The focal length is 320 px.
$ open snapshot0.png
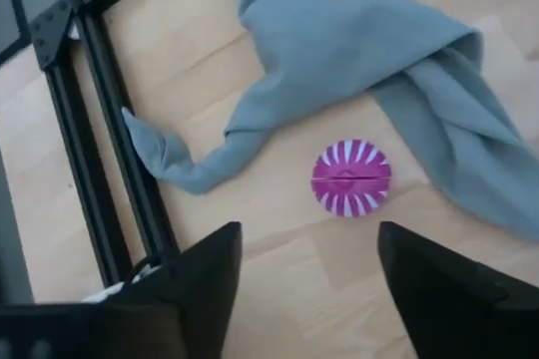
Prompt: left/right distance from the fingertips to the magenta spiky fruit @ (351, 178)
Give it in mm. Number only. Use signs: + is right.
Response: 34

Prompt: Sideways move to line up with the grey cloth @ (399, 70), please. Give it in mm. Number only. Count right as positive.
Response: 70

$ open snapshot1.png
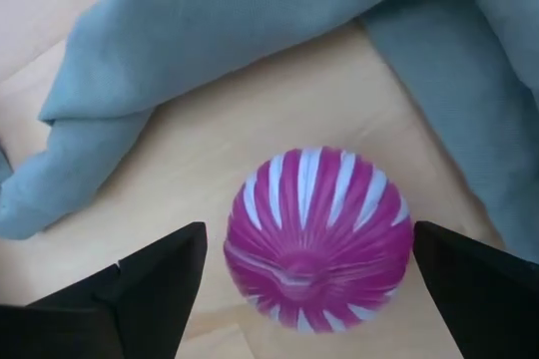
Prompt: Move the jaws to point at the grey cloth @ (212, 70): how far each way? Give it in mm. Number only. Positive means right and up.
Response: (-33, 54)

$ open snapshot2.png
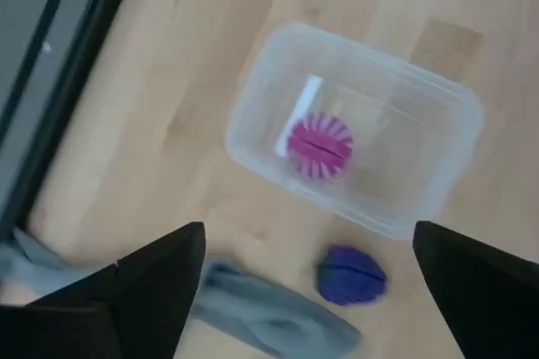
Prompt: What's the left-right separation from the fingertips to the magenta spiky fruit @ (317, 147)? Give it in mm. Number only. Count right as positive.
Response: 18

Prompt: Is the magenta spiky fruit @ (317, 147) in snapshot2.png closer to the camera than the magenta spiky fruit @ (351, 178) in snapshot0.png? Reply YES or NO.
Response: NO

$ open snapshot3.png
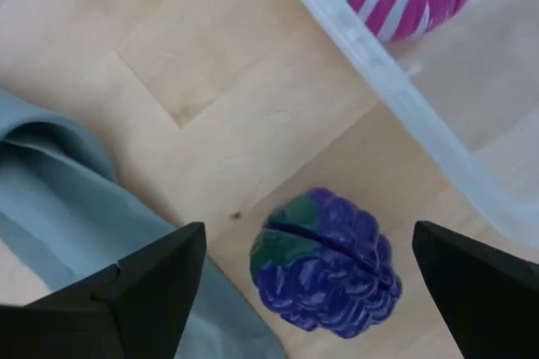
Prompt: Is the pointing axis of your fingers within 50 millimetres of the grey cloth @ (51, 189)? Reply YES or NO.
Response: NO

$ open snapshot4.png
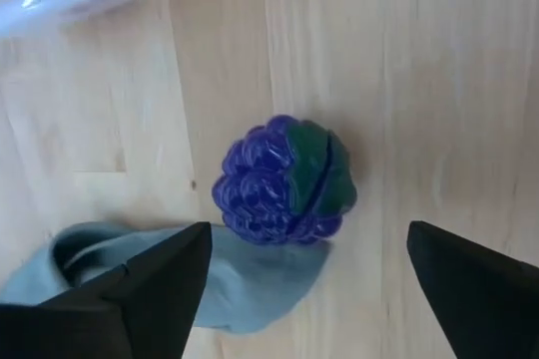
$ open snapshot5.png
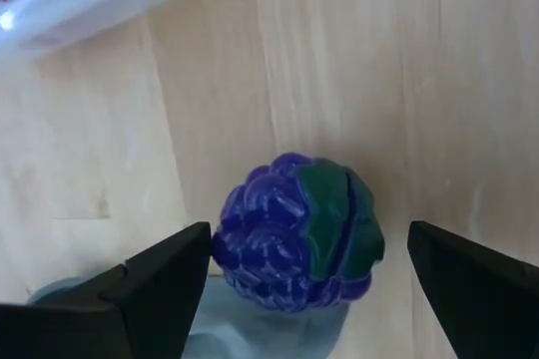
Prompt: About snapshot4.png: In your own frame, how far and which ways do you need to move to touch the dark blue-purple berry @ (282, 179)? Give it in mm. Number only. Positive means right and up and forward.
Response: (-10, 21, 1)

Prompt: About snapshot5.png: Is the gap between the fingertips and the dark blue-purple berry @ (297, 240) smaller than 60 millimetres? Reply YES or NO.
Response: YES

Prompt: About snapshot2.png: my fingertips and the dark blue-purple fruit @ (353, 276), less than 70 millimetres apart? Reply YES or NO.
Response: NO

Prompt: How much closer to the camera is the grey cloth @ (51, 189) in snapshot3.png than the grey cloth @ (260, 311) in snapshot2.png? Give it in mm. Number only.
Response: 151

